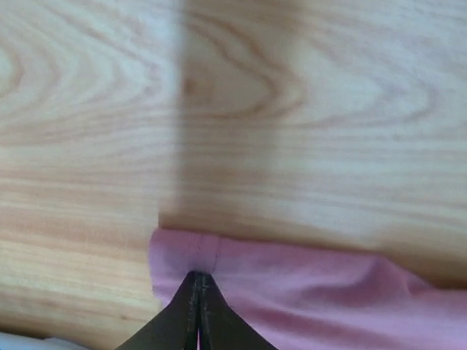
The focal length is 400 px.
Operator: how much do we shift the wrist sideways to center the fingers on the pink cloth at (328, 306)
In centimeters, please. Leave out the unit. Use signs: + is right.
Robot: +5
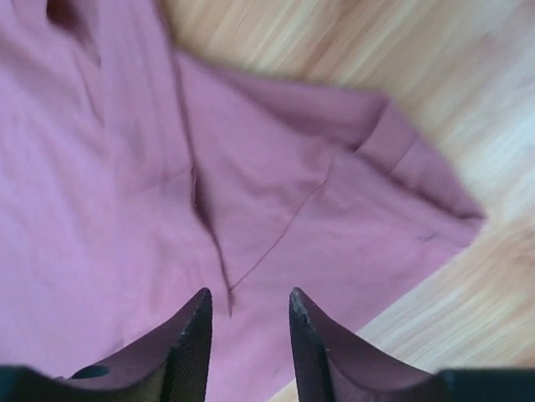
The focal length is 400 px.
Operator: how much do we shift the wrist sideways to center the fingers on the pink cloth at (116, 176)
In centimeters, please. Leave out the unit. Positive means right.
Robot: -8
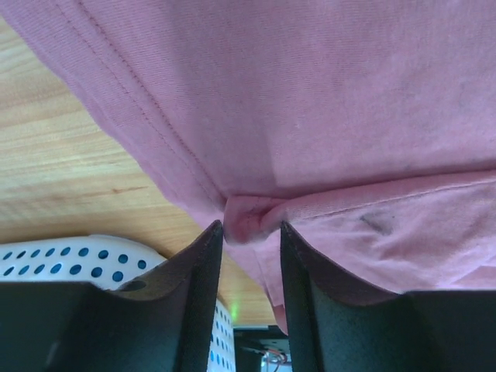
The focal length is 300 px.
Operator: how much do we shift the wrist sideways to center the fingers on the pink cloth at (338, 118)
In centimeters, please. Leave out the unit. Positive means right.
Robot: +3
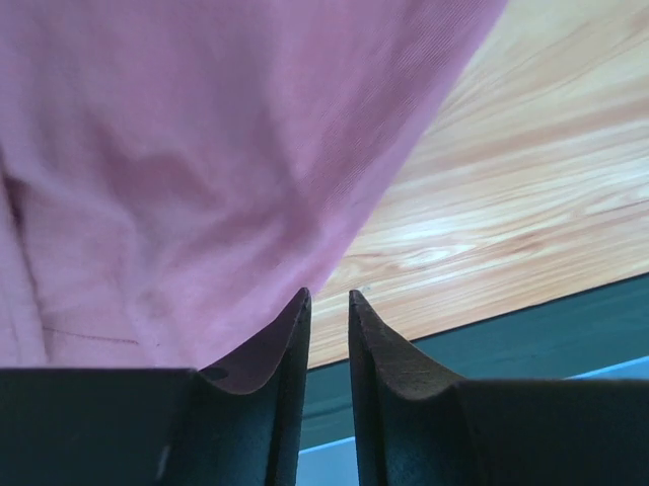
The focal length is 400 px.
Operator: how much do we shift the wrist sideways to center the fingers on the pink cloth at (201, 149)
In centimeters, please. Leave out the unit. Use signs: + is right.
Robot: -4
